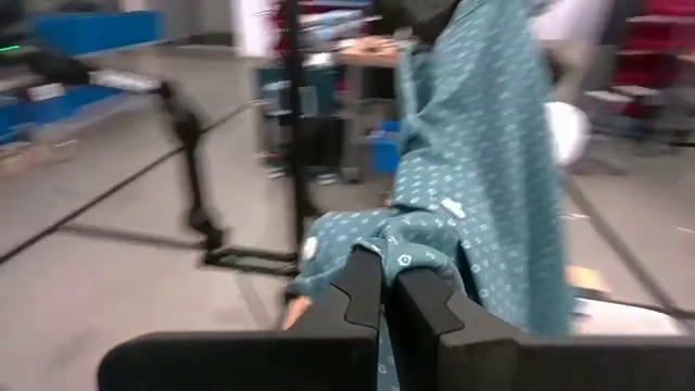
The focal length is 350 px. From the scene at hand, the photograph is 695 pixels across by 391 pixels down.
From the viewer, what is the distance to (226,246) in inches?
36.46

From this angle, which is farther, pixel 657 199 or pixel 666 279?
pixel 657 199

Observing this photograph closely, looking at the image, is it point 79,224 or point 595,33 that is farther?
point 595,33

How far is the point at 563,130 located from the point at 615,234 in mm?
1229

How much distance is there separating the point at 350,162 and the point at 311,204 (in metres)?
2.044

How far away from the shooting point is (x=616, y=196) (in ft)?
9.194

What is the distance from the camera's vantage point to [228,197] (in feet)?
8.627

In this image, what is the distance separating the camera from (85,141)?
3437 mm

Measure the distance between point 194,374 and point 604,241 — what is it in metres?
2.836

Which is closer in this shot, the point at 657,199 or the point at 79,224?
the point at 79,224

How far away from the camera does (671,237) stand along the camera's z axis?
2.349 metres

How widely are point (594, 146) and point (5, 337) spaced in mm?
4464

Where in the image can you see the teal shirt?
[478, 174]

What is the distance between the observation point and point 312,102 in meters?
2.539

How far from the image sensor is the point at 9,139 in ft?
9.236

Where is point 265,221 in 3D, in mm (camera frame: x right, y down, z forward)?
(-564, 155, 2381)

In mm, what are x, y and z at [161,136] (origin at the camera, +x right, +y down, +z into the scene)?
(-1949, -642, 3629)

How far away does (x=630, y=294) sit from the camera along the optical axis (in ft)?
6.207
